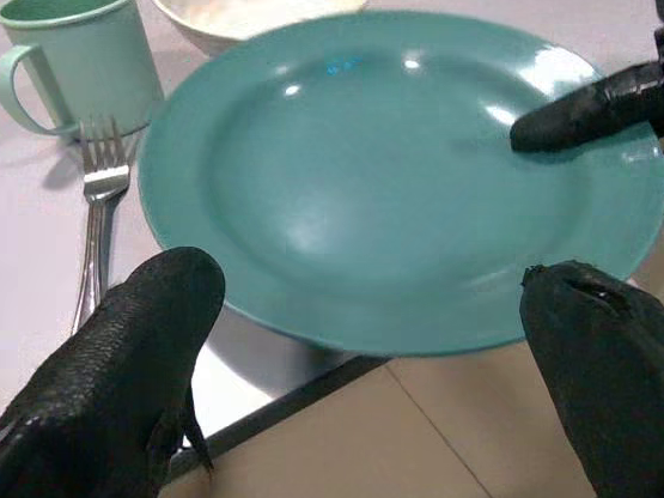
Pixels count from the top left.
> How much is the distance from the spot at pixel (x=327, y=275) to the spot at pixel (x=662, y=5), in centimetres? A rough figure will do.
~17 cm.
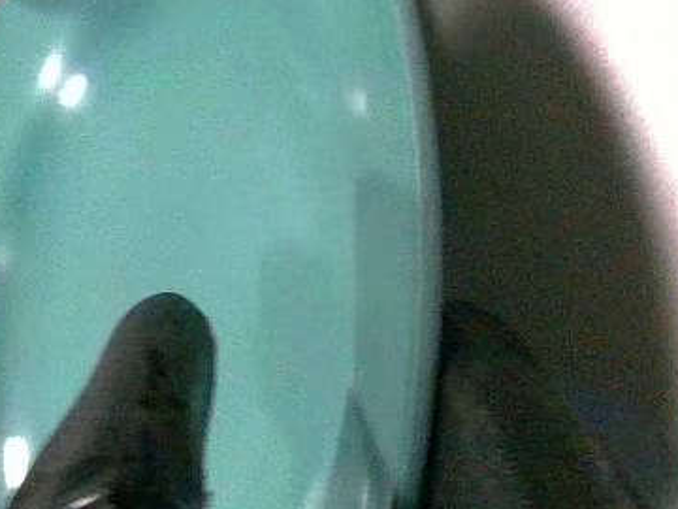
> How much is the distance from the spot at pixel (x=21, y=27) to the spot at pixel (x=328, y=323), in centimetres? A rough figure will do.
~14 cm.
